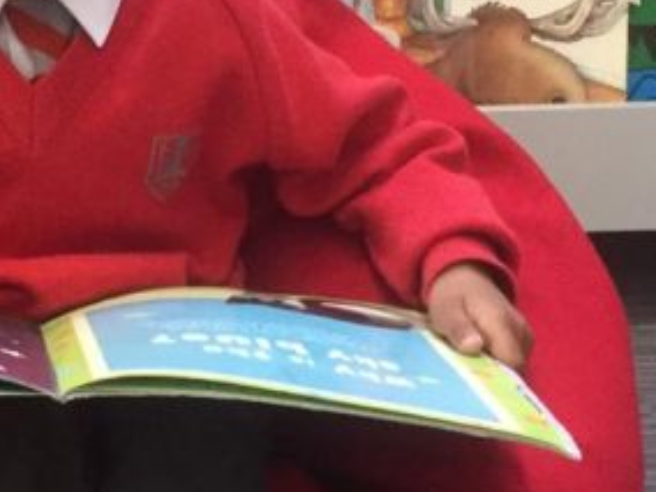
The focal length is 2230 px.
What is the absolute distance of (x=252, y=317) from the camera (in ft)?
3.81

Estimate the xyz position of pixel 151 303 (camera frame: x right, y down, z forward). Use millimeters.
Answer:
(-97, 32, 1214)

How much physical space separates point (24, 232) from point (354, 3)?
33.5 inches

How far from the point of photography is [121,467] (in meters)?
1.16

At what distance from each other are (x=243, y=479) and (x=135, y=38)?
27 cm

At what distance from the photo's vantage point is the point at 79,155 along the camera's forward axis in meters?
1.27

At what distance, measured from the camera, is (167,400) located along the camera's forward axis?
1.20 meters

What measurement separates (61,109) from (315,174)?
0.20 metres

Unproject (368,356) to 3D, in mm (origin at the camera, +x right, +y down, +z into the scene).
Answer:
(20, 56, 1123)

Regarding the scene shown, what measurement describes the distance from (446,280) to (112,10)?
0.24m

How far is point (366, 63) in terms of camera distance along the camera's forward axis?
1.64 meters

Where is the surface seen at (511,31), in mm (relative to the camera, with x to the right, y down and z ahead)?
(168, -199, 2094)

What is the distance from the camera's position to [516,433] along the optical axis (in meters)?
1.03

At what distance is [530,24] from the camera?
6.86ft

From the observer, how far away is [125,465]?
1162 millimetres

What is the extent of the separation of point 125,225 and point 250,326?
7.5 inches

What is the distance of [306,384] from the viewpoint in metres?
1.03
